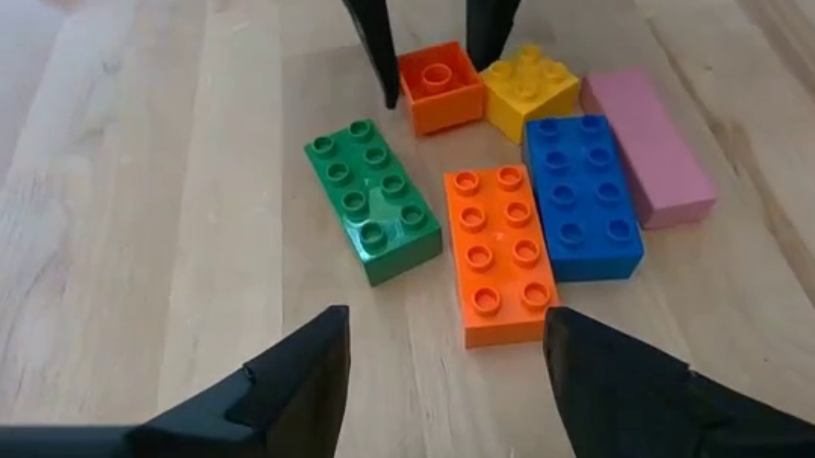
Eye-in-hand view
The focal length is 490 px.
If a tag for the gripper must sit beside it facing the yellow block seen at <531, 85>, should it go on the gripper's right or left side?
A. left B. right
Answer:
B
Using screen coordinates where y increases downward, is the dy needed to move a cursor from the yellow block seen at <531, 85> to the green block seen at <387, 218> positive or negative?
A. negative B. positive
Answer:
B
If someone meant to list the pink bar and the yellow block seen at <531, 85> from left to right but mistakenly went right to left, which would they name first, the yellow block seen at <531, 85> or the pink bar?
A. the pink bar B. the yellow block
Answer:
A
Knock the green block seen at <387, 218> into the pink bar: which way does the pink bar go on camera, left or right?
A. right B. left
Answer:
A
